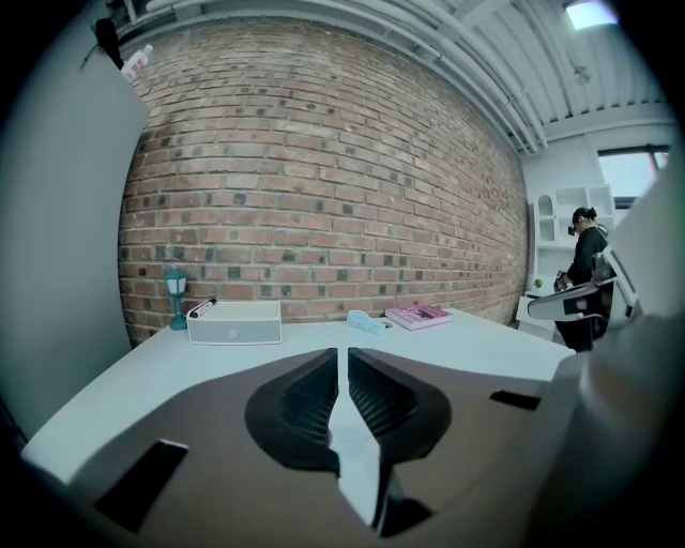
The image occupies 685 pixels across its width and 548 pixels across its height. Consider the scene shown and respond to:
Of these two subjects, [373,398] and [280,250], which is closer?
[373,398]

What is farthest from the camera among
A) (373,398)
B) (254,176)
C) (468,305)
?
(468,305)

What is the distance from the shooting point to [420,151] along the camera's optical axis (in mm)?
634

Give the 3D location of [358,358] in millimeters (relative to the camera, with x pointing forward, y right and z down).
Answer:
(101, 12, 59)

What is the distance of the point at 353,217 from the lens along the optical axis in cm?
56.2

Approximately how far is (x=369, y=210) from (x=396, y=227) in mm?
136

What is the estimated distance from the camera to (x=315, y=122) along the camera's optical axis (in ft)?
1.549

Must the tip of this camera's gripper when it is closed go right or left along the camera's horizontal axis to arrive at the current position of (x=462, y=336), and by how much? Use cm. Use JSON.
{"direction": "right", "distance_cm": 39.8}

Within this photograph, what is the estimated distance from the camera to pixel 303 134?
1.533 ft

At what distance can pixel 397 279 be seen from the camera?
0.653m

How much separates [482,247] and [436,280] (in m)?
0.533

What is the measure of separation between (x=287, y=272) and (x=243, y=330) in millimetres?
224

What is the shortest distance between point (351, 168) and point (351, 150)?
8.0cm

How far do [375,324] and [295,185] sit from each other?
0.518 m

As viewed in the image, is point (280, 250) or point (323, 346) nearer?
point (323, 346)

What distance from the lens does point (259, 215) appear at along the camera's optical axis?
1.516ft

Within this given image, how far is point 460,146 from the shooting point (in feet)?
2.430

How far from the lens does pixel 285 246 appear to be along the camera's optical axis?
1.644ft

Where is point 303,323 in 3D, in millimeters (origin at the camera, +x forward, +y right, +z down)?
(530, -127, 179)

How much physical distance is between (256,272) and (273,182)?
29.6cm

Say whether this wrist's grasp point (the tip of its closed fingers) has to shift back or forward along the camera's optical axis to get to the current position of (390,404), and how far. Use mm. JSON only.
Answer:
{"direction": "back", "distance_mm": 42}

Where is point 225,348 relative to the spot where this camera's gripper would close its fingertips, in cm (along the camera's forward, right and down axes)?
(21.5, -29.1, 13.6)

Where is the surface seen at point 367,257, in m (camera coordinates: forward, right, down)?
(0.597, 0.100, -0.052)

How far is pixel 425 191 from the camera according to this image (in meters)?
0.661

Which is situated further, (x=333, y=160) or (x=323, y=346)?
(x=333, y=160)

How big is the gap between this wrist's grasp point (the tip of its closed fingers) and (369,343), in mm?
356

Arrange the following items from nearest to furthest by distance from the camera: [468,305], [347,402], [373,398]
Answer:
[373,398] → [347,402] → [468,305]
